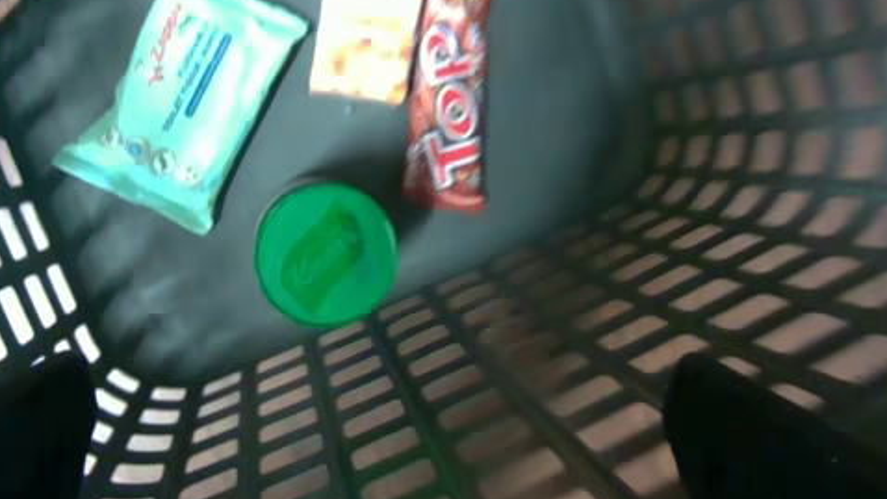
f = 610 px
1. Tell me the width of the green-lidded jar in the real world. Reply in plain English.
The green-lidded jar is roughly 64 millimeters across.
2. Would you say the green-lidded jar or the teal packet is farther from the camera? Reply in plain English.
Of the two, the green-lidded jar and the teal packet, the farther is the teal packet.
